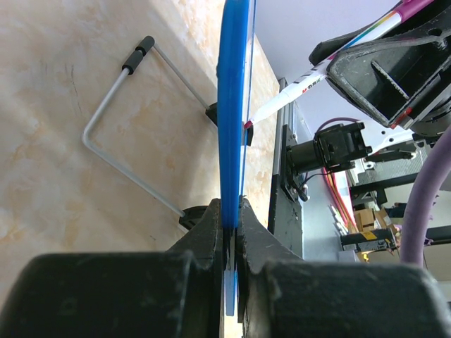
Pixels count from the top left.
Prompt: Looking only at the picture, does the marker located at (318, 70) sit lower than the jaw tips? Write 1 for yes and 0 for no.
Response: 0.

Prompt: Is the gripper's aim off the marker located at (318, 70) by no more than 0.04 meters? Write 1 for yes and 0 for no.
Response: 0

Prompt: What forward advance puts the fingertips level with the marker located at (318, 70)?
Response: ~8.4 centimeters.

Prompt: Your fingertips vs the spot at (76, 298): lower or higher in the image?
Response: Higher.

